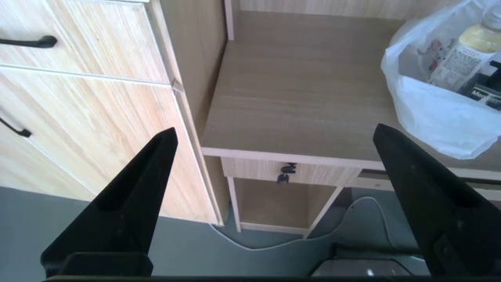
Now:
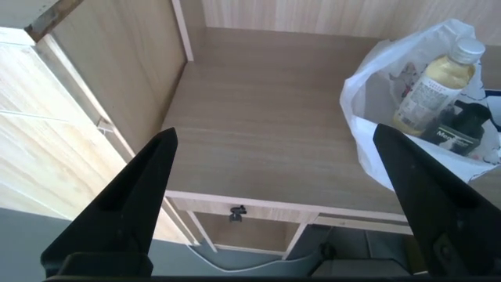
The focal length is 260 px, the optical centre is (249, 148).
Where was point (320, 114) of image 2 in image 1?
[356, 85]
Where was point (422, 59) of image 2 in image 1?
[448, 34]
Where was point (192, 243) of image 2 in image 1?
[218, 222]
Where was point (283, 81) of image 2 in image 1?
[319, 57]
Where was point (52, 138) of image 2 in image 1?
[123, 102]
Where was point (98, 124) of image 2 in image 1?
[173, 84]
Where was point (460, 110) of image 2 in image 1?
[495, 69]
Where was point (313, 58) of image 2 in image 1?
[343, 37]
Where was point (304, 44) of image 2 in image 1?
[333, 25]
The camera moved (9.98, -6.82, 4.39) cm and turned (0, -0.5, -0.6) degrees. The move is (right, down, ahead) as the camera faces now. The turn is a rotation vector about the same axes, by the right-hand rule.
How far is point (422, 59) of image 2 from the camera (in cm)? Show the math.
Match in image 1: (448, 34)
Lens distortion: small
With the camera's turn undone = (448, 34) rotated by (0, 0.5, 0.6) degrees = (453, 35)
Disparity in x = 453 - 422 = 31 px
Pixels from centre = 453 - 249 = 204 px
Depth = (focal length · move right - pixels from centre · move ahead) / disparity = (260 · 9.98 - 204 · 4.39) / 31 = (2594.8 - 895.56) / 31 = 1699.24 / 31 = 54.8 cm
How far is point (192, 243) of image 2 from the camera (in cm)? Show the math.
Match in image 1: (218, 222)
Lens distortion: small
With the camera's turn undone = (218, 222) rotated by (0, 0.5, 0.6) degrees = (220, 222)
Disparity in x = 220 - 192 = 28 px
Pixels from centre = 220 - 249 = -29 px
Depth = (focal length · move right - pixels from centre · move ahead) / disparity = (260 · 9.98 - (-29) · 4.39) / 28 = (2594.8 - (-127.31)) / 28 = 2722.11 / 28 = 97.2 cm
